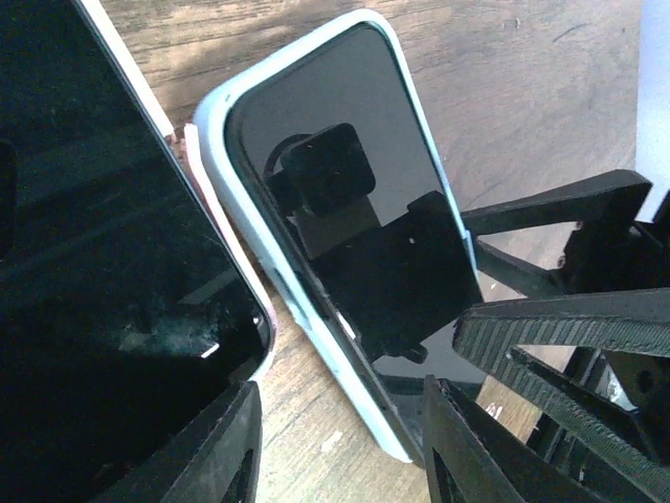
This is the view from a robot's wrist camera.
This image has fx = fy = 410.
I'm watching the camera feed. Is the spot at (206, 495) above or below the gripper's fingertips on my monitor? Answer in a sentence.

The spot at (206, 495) appears below the gripper's fingertips in the frame.

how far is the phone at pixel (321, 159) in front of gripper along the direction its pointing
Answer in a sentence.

Along the tool axis, the phone at pixel (321, 159) sits beyond the tool tip by 36 mm.

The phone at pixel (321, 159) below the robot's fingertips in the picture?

No.

